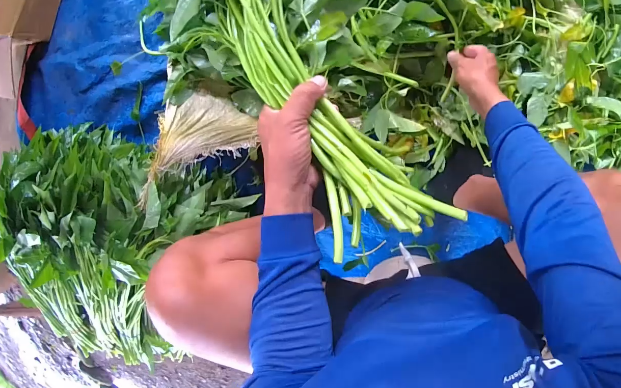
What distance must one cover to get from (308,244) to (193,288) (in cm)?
15.0

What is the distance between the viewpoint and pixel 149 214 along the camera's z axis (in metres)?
0.538

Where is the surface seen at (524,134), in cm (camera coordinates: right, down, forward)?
(27.8, -7.8, 33.8)

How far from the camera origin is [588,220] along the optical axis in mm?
231

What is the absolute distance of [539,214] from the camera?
284 mm

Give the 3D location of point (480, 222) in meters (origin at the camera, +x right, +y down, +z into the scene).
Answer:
(0.417, 0.077, 0.697)

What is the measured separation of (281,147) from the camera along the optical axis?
33.9 cm

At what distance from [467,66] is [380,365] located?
17.70 inches

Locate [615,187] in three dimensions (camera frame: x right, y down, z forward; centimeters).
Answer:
(37.9, -0.1, 25.7)

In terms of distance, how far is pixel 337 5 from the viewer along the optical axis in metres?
0.362

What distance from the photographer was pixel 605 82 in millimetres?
427

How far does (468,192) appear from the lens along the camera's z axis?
1.836 feet

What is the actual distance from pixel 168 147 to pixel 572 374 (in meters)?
0.650

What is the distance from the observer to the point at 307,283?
1.149 feet

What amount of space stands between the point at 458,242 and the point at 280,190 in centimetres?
56.8

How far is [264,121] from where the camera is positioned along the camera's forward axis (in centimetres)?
35.8
